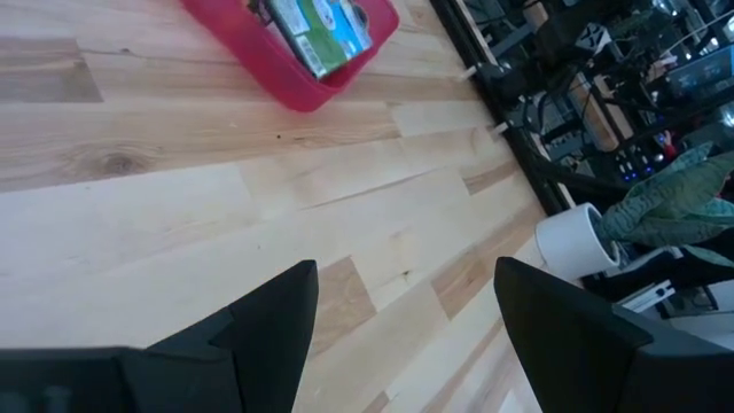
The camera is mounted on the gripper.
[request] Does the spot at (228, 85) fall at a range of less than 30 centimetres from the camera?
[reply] yep
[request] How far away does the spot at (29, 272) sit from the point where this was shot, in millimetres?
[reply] ~149 millimetres
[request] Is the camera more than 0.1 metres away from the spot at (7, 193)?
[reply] yep
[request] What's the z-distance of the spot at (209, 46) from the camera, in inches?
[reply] ~10.3 inches
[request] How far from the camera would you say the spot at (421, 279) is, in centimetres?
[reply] ~32.0 centimetres
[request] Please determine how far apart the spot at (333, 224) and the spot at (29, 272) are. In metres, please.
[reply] ~0.168 metres
